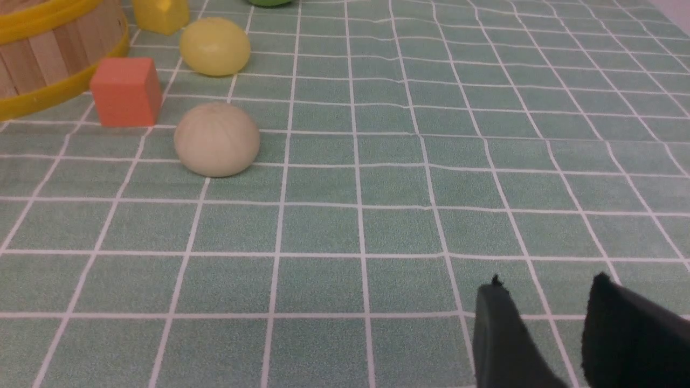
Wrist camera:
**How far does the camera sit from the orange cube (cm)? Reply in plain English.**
33 cm, roughly.

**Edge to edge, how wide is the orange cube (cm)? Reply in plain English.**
Just about 5 cm.

